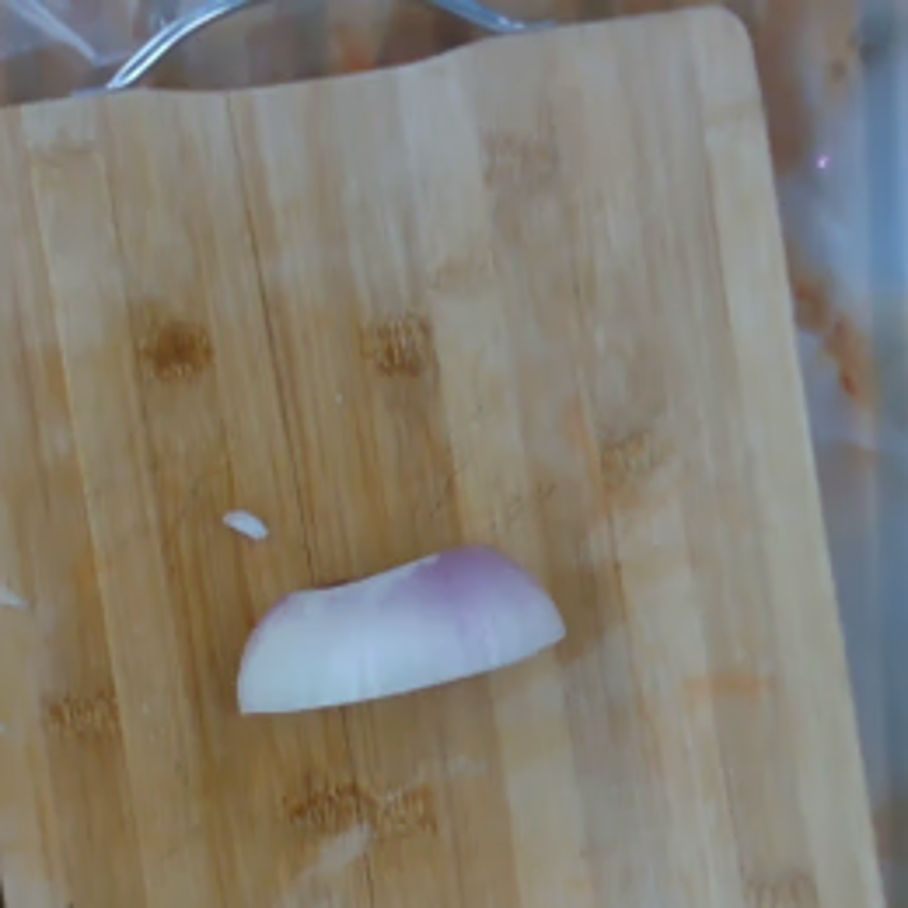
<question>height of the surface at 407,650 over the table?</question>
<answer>About 5.0 cm.</answer>
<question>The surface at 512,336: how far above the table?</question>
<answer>About 1.7 cm.</answer>
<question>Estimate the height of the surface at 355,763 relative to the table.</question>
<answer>About 1.8 cm.</answer>
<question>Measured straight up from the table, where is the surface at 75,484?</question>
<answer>About 1.7 cm.</answer>
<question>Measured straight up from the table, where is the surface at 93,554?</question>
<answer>About 1.7 cm.</answer>
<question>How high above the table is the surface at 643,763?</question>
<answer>About 1.7 cm.</answer>
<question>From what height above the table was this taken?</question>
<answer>About 44.8 cm.</answer>
